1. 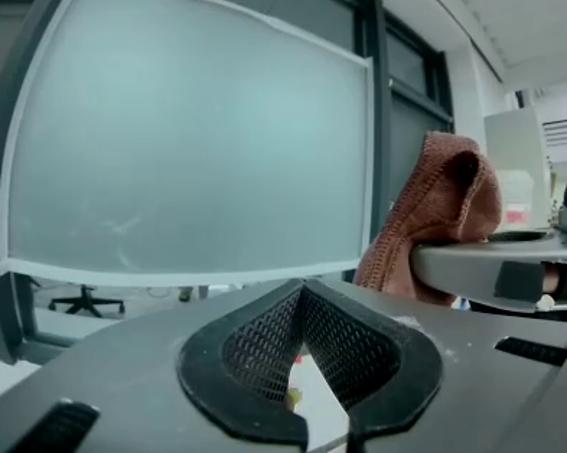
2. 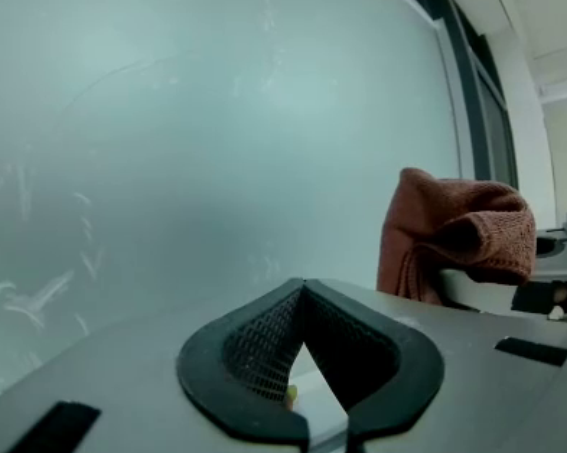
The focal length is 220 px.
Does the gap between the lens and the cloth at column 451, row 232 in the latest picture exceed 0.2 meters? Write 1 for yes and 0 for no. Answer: 0
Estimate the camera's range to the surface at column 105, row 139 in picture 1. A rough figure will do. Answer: about 0.62 meters
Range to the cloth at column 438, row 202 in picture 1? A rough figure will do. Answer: about 0.11 meters
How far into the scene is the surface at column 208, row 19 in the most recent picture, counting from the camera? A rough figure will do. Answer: about 0.24 meters
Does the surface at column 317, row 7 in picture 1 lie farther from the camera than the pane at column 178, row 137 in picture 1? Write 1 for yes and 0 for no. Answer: 1
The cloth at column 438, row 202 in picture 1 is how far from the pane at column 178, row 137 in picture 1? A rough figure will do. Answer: about 0.84 meters
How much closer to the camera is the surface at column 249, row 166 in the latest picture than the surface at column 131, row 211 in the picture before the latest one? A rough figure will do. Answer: 0.39 meters
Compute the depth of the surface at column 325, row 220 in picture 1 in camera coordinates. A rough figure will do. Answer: about 1.05 meters
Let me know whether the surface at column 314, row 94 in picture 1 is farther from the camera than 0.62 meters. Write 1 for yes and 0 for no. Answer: 1
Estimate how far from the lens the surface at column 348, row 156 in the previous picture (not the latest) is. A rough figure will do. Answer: about 1.06 meters
